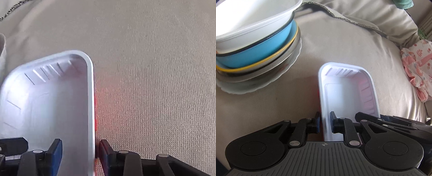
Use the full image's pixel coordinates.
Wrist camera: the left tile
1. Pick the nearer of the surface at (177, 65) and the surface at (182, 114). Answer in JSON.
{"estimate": "surface at (182, 114)"}
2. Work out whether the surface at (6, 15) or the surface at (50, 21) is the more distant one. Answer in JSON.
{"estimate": "surface at (6, 15)"}
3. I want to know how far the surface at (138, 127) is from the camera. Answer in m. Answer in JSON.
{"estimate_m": 0.165}
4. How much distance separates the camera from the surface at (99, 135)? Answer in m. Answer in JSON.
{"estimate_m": 0.170}
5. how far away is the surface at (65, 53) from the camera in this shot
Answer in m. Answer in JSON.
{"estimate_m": 0.168}
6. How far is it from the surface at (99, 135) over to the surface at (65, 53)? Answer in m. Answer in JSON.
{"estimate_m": 0.084}
